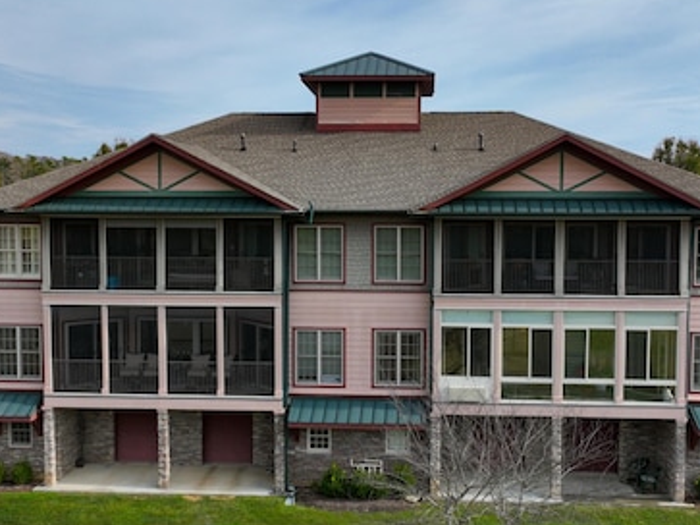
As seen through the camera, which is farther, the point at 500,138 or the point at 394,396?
the point at 500,138

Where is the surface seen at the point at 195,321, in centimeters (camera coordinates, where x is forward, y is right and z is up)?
(2445, -495, -189)

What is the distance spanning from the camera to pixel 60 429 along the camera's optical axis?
23223mm

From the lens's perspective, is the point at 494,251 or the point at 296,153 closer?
the point at 494,251

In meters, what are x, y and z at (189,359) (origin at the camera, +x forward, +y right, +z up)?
(24.26, -5.09, -3.10)

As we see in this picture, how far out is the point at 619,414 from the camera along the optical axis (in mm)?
21439

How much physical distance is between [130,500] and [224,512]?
2817mm

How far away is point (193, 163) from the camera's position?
848 inches

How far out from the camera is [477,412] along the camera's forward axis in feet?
70.0

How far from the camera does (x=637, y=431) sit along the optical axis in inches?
902

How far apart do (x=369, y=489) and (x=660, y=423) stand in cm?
888

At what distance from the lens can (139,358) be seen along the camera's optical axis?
23.9 metres

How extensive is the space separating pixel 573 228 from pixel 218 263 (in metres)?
10.3

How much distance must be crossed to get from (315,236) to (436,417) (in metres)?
6.31

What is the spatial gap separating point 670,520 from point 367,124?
1638 centimetres

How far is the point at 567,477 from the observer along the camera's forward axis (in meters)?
22.9

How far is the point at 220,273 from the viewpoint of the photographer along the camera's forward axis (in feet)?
72.4

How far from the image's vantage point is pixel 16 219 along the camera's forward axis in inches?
906

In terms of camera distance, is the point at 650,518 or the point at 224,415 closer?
the point at 650,518

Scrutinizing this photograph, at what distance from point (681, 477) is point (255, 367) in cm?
1251

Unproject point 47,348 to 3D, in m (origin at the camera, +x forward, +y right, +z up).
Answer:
(22.46, -8.90, -2.52)
